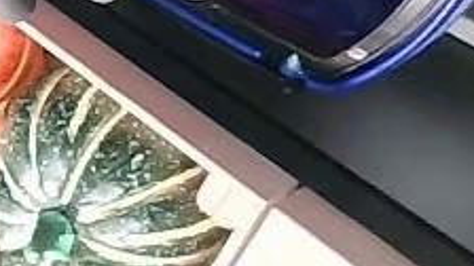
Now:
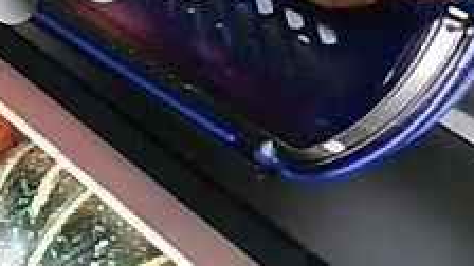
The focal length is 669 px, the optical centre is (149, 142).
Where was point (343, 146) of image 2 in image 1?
[366, 52]
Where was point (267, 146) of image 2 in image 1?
[292, 59]
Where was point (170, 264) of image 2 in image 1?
[203, 174]
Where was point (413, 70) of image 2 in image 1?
out of view
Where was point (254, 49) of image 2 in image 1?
out of view
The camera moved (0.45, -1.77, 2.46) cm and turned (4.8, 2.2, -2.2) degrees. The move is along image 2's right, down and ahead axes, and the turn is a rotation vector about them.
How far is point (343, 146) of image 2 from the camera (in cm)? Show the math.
Match in image 1: (366, 52)
Lens distortion: small
Without the rotation = (366, 52) rotated by (-4.8, -2.2, 2.2) degrees = (339, 117)
Disparity in y = 117 − 146 = -29 px
Pixels from centre = 117 − 142 = -25 px
Depth = (focal length × move down − pixels from centre × move ahead) / disparity = (669 × (-1.77) − (-25) × 2.46) / (-29) = (-1184.13 − (-61.5)) / (-29) = -1122.63 / (-29) = 38.7 cm
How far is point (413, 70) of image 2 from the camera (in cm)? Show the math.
Match in image 1: out of view, so can't triangulate
Depth by eye ≈ 33.7 cm
